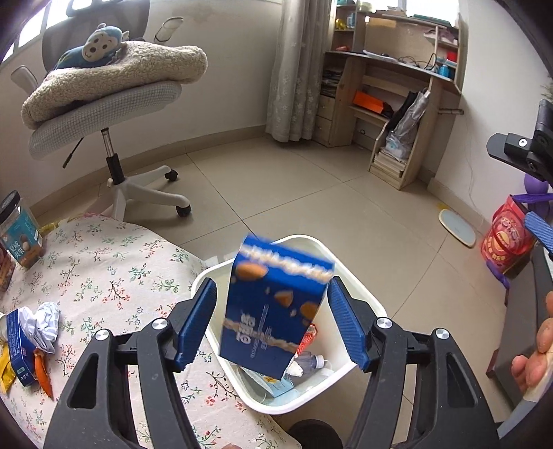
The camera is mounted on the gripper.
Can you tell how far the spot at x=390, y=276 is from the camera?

0.636 meters

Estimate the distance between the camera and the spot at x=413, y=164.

0.999 meters

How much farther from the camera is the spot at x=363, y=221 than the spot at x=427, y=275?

0.211 meters

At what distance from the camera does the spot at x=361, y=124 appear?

1.477 meters

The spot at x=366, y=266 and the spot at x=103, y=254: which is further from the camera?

the spot at x=366, y=266

